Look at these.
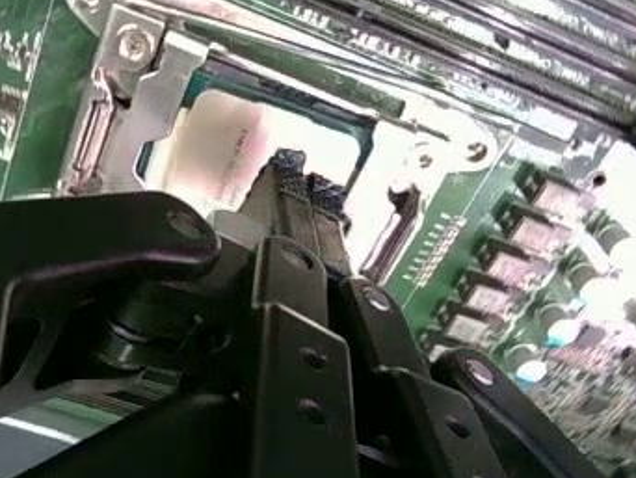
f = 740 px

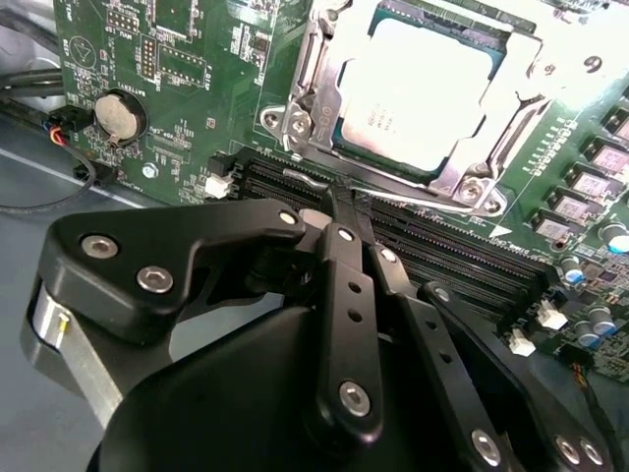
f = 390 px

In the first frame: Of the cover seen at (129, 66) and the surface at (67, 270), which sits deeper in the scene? the cover seen at (129, 66)
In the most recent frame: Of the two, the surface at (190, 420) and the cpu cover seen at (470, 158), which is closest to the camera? the surface at (190, 420)
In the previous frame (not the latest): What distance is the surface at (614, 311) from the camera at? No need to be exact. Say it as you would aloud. eight inches
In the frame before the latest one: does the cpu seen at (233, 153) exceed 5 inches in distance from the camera yep
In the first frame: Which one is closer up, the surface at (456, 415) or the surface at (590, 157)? the surface at (456, 415)
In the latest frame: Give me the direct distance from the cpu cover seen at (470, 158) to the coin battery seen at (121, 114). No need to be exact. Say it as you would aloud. six inches
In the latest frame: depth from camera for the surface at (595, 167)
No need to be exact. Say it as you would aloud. five inches
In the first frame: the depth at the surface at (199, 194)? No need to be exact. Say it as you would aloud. seven inches
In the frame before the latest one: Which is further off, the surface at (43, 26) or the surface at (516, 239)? the surface at (516, 239)
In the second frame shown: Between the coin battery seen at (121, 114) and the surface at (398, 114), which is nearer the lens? the surface at (398, 114)
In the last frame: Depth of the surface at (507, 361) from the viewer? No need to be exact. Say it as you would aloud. four inches
